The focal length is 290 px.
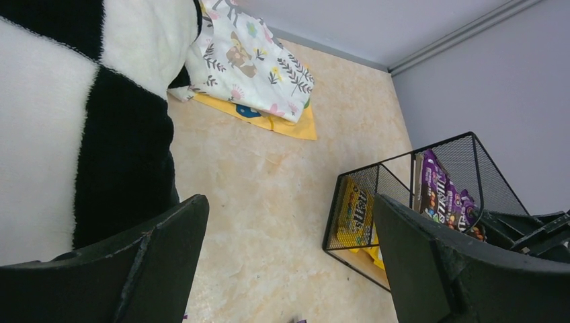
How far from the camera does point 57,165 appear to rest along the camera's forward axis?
0.140m

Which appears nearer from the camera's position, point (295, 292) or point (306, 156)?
point (295, 292)

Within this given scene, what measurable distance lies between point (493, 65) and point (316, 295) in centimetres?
73.8

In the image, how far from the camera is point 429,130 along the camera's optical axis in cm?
87.8

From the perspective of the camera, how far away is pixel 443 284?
8.3 cm

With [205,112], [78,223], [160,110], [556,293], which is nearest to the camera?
[556,293]

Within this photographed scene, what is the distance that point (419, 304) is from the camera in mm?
98

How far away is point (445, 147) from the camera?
44.6 cm

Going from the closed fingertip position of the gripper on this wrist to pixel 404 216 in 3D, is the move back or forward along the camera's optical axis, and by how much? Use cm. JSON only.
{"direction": "back", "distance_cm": 3.8}

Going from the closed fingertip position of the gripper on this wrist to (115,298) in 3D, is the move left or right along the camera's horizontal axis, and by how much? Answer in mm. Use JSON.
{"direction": "left", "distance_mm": 42}

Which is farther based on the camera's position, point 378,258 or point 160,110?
point 378,258

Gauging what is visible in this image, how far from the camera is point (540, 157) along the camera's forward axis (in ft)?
2.272

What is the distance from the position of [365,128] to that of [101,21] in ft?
1.992

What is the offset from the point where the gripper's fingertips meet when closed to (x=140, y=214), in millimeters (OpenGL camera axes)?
(-93, -14, -31)

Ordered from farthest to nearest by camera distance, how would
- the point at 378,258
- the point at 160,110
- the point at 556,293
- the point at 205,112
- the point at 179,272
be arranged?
1. the point at 378,258
2. the point at 205,112
3. the point at 160,110
4. the point at 179,272
5. the point at 556,293

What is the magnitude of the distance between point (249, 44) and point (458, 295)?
1.544 ft

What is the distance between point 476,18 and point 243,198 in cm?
78.3

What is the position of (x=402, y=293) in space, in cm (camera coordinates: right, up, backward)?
(4.4, -5.1, -11.2)

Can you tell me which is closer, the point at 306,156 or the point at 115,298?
the point at 115,298

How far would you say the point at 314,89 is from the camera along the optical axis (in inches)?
24.02

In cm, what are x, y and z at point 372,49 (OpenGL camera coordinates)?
(22.7, 30.9, -79.8)

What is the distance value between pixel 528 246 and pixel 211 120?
50.1cm

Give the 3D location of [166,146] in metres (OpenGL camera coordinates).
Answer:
(-0.092, 0.011, -0.216)

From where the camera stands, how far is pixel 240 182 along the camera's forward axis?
426mm

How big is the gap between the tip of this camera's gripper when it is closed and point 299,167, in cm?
36.9

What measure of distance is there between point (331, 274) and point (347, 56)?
1.773ft

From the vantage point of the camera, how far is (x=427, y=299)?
0.304 ft
